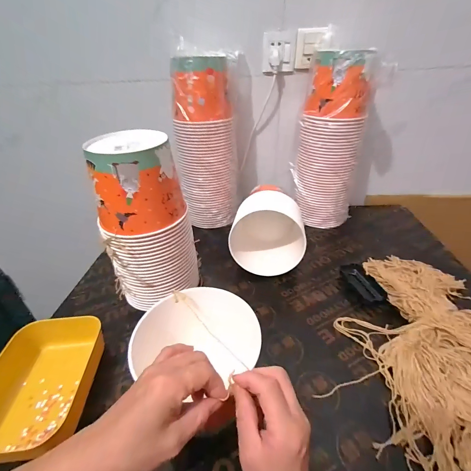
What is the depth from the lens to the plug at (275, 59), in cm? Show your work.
Edges: (275, 47), (275, 74)
Physical size across the line of sight ≈ 6.7 cm
Apparent size = 74 - 47 = 27 px
Focal length ≈ 260 px
Distance = focal length * physical size / apparent size = 260 * 6.7 / 27 = 64.5 cm
